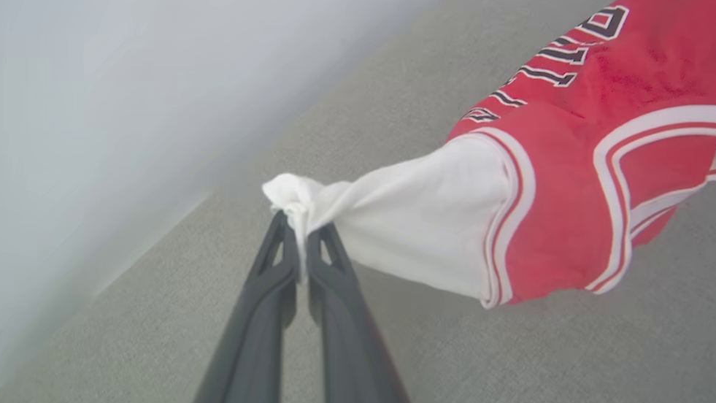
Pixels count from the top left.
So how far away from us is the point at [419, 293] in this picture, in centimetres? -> 31.2 centimetres
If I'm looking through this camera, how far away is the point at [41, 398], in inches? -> 12.5 inches
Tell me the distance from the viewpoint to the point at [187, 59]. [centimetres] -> 45.1 centimetres
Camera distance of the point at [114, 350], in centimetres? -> 33.1 centimetres
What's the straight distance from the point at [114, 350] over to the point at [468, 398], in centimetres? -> 32.9 centimetres
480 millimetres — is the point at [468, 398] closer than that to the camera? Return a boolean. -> true
